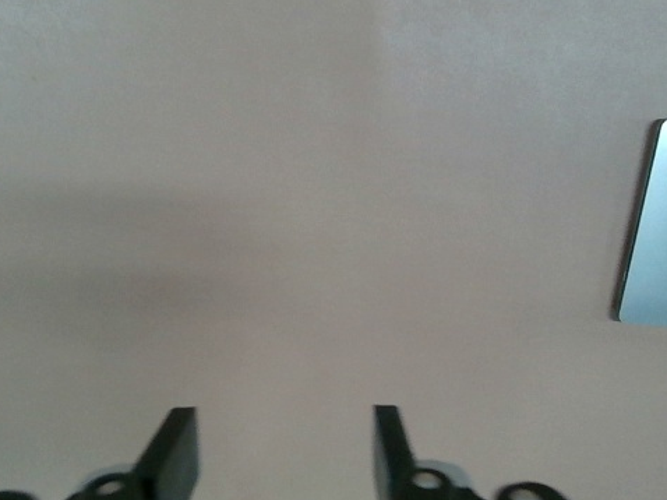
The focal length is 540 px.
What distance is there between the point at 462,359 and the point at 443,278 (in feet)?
0.311

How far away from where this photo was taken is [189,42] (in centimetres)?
49.7

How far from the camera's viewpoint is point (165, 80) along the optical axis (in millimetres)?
506

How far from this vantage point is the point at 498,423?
23.98 inches

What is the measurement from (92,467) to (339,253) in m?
0.381

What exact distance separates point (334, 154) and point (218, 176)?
117 mm

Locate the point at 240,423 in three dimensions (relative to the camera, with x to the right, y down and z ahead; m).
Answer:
(-0.104, 0.193, 0.606)

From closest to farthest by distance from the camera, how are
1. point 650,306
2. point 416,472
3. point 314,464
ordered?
point 416,472 < point 650,306 < point 314,464

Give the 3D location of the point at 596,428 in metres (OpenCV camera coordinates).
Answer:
(0.292, 0.197, 0.612)

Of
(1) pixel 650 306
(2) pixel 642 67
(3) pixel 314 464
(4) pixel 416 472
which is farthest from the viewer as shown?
(3) pixel 314 464

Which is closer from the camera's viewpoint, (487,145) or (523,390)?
(487,145)

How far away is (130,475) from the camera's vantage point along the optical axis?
0.120m

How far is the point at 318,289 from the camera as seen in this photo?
56.5cm

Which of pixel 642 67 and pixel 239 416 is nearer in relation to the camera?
pixel 642 67

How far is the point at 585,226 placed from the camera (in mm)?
550

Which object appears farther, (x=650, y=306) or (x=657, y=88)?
(x=650, y=306)

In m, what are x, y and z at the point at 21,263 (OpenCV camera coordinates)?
(-0.325, 0.014, 0.553)

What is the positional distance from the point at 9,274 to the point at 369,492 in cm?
46.3

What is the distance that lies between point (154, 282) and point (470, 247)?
329 mm

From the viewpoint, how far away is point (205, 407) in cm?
60.1

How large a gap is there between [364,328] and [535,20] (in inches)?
13.53

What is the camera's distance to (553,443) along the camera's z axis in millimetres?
616

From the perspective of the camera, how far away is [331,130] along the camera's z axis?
52.1cm
